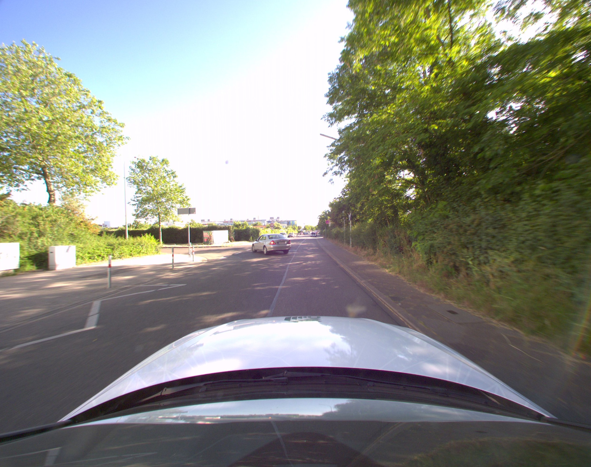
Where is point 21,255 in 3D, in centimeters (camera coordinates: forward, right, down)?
(888, -1117, 95)

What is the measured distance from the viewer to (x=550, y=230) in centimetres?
323

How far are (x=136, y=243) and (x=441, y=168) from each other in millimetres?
18657

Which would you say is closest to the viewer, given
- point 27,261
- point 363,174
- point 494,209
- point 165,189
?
point 494,209

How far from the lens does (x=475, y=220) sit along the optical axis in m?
4.64

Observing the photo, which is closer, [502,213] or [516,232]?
[516,232]

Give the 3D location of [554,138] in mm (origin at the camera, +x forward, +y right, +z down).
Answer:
(3394, 3917, -1426)

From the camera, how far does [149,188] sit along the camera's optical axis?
2954 cm

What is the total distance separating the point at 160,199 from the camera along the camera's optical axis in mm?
27048

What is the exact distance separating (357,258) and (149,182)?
26.0 metres

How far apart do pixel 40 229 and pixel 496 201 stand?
21.5m

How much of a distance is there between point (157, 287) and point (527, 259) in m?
8.42

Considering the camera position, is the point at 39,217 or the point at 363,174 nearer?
the point at 363,174

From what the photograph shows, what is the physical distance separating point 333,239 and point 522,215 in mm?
25409

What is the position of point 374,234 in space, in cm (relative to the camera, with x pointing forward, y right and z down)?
(1166, 397, 10)

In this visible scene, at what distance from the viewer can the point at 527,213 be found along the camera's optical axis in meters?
3.81

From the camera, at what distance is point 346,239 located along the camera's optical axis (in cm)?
1945

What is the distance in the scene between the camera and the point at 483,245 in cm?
442

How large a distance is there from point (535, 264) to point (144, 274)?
1097cm

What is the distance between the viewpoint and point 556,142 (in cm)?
415

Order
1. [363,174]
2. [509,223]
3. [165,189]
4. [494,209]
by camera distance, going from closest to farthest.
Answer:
[509,223], [494,209], [363,174], [165,189]

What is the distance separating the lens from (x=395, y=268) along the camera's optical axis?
7718mm
